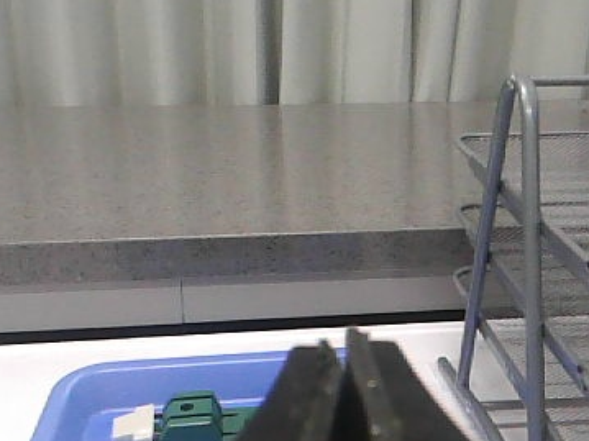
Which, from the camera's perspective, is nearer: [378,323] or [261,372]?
[261,372]

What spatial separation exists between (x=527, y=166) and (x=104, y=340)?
0.448 m

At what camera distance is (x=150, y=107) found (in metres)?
1.214

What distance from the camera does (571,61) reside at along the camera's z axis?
1.218 metres

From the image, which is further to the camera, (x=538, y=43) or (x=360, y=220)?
(x=538, y=43)

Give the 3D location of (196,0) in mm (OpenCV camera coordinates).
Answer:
(-143, -322, 1186)

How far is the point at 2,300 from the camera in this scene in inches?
28.31

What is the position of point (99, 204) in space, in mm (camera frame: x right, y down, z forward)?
(-189, -16, 797)

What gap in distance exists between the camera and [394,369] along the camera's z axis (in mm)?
107

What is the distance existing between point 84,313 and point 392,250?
0.922 ft

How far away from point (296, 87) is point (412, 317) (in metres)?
0.552

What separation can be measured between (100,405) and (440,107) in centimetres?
76.7

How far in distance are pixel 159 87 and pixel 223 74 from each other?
96 millimetres

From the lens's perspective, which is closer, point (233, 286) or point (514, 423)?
point (514, 423)

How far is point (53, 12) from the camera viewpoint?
116.1 cm

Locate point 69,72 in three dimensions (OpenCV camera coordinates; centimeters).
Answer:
(-32.4, -21.4, 118.7)

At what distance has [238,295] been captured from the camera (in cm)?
73.6

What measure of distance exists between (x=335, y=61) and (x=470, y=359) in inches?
27.55

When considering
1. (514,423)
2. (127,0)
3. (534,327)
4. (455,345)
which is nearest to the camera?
(534,327)

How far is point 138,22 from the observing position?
3.879ft

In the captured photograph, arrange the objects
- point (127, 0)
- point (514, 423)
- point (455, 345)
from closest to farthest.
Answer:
point (514, 423)
point (455, 345)
point (127, 0)

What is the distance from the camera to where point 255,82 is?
3.936 ft

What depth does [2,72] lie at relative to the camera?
1.215 meters
